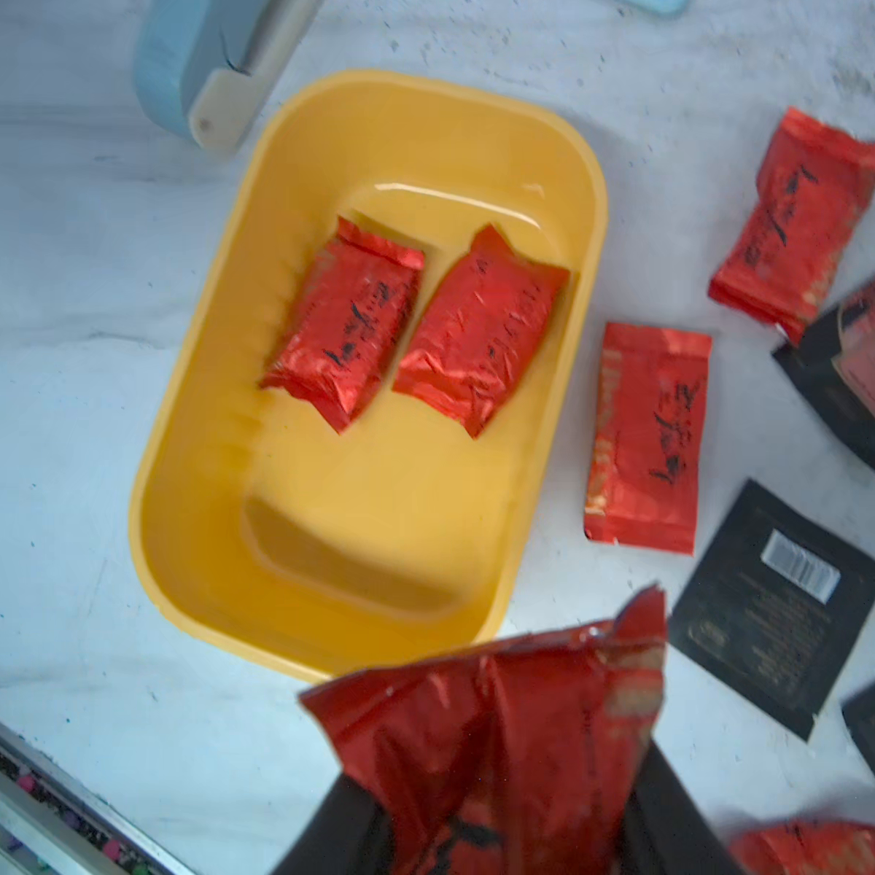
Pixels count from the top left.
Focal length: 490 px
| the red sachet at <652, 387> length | 105 mm |
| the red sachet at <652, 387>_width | 50 mm |
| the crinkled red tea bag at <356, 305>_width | 55 mm |
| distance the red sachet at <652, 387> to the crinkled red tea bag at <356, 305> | 159 mm |
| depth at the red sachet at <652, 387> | 252 mm |
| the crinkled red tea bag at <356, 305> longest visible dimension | 91 mm |
